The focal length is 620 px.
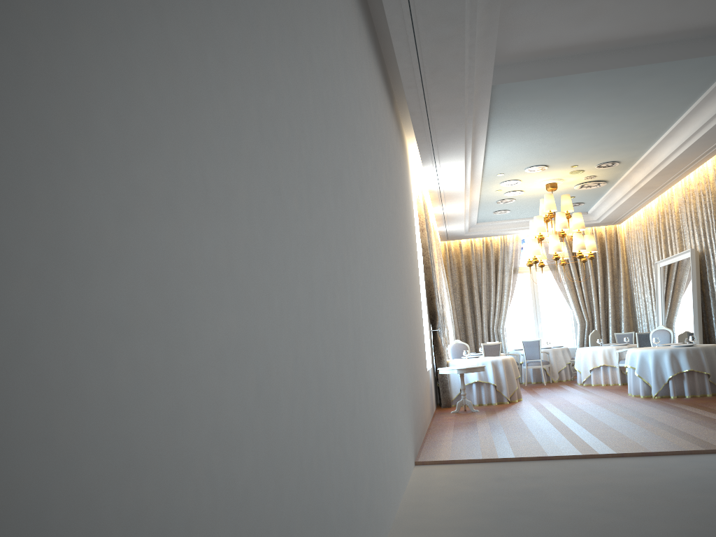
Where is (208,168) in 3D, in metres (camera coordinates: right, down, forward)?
(-0.40, -0.27, 1.65)

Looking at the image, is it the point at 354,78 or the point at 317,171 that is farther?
the point at 354,78

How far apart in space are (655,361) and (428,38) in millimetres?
7631

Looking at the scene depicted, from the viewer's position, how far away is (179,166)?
147 centimetres

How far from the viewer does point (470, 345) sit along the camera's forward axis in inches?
684

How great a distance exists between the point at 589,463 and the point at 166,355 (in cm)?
565

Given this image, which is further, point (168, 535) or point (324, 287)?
point (324, 287)

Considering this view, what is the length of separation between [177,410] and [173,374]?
3.1 inches

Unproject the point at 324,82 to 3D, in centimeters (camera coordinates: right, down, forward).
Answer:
(-18, -102, 342)

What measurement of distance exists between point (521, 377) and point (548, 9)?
11062mm

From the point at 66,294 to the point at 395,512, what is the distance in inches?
164

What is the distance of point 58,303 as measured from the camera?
99cm

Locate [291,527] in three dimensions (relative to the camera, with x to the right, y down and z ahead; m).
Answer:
(-0.22, 0.87, 2.09)

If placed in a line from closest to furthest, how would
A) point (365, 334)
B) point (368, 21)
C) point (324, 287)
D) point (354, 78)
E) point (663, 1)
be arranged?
point (324, 287) < point (365, 334) < point (354, 78) < point (368, 21) < point (663, 1)

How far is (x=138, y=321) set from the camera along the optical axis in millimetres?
1224

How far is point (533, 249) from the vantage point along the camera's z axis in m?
12.3

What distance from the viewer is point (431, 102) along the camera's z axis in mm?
7381

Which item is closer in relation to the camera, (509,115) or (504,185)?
(509,115)

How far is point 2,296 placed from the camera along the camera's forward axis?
87 centimetres

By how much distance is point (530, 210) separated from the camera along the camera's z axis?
15.6 m

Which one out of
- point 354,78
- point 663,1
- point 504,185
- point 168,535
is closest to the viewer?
point 168,535

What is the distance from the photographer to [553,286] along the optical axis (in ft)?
78.5

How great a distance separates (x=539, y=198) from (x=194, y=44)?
13.5m
